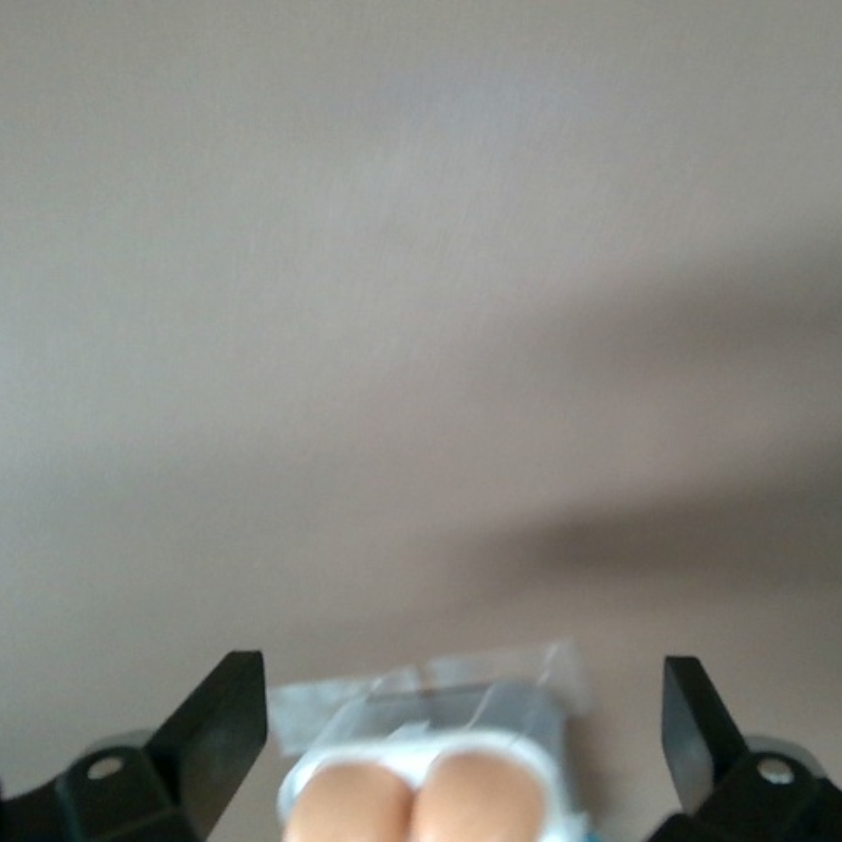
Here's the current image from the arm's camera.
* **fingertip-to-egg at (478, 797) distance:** 0.08m.
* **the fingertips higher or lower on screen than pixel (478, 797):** Higher.
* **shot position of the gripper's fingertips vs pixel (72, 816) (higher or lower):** Higher.
